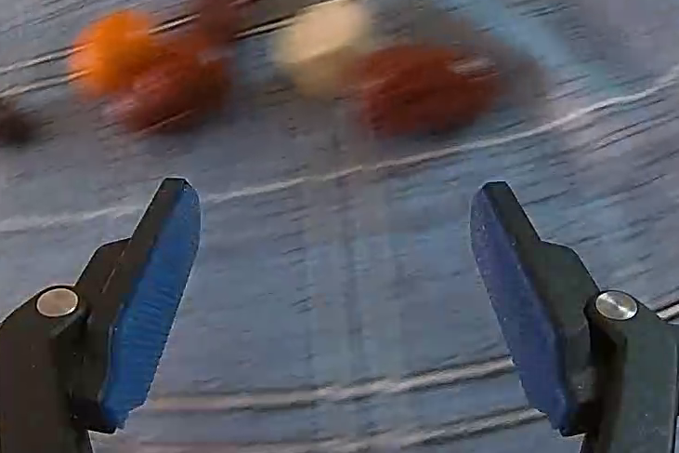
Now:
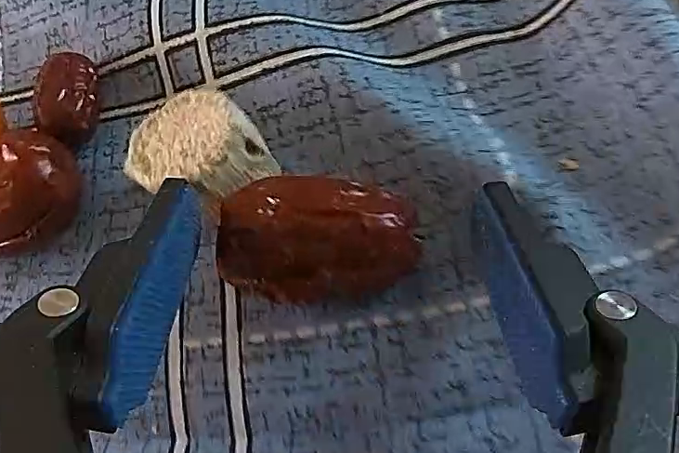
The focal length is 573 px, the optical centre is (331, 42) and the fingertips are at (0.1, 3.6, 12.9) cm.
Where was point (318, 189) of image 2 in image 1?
[422, 53]
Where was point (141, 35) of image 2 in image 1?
out of view
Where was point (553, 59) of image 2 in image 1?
out of view
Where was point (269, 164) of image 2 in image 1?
[385, 42]
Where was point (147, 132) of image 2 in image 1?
[283, 40]
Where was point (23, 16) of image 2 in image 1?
out of view
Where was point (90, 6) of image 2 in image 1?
out of view
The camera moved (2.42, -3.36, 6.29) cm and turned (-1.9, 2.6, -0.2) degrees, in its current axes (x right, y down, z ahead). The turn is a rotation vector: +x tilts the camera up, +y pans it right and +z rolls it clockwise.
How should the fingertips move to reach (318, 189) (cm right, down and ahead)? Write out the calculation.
Same point in image 1: (422, 53)
Lens distortion: small
Without the rotation = (422, 53) rotated by (1.9, -2.6, 0.2) degrees = (395, 34)
Parallax in y = 34 - 189 = -155 px
Pixels from centre = 34 - 42 = -8 px
Depth = (focal length · move down - pixels from centre · move ahead) / parallax = (573 · (-3.36) - (-8) · 6.29) / (-155) = (-1925.28 - (-50.32)) / (-155) = -1874.96 / (-155) = 12.1 cm
Right of the camera = (x - centre x) · depth / focal length = (318 - 331) · 12.1 / 573 = -0.3 cm
Down from the camera = (y - centre y) · depth / focal length = (189 - 42) · 12.1 / 573 = 3.1 cm
From the fingertips = (right, down, depth) - fingertips = (-0.3, 3.1, 12.1) - (0.1, 3.6, 12.9) = (-0.4, -0.5, -0.8) cm
Would the fingertips close on that exact spot? yes
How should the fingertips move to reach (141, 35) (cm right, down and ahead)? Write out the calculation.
Same point in image 1: out of view, so can't triangulate
Depth by eye ≈ 17.0 cm
Right of the camera ≈ -5.9 cm
Down from the camera ≈ -0.2 cm
From the fingertips = (right, down, depth) - fingertips = (-5.9, -0.2, 17.0) - (0.1, 3.6, 12.9) = (-6.0, -3.8, 4.1) cm
Would the fingertips close on that exact spot? no
